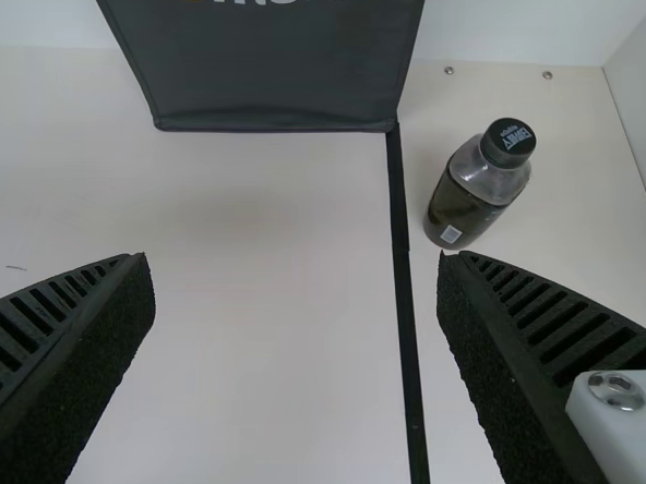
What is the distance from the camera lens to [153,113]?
1.678 ft

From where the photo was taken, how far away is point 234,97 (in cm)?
47.8

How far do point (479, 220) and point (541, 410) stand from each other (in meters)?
0.351

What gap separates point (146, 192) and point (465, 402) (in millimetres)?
408

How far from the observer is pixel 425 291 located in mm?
455

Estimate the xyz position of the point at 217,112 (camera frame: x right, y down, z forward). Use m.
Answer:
(-0.125, -0.153, 0.506)

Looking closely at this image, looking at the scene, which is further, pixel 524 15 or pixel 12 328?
pixel 524 15

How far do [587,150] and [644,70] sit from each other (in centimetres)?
11.9

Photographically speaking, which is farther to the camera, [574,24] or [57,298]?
[574,24]

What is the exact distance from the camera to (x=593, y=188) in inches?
20.46

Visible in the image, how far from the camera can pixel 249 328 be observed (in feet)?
1.416

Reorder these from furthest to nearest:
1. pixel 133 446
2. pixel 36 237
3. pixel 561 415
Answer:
pixel 36 237, pixel 133 446, pixel 561 415

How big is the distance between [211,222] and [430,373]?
28.1 cm

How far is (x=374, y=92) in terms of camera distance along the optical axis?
1.568 feet

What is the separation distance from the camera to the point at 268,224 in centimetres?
48.0

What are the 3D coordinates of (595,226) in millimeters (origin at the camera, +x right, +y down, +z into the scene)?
(320, -19, 497)

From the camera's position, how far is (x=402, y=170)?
51.7cm
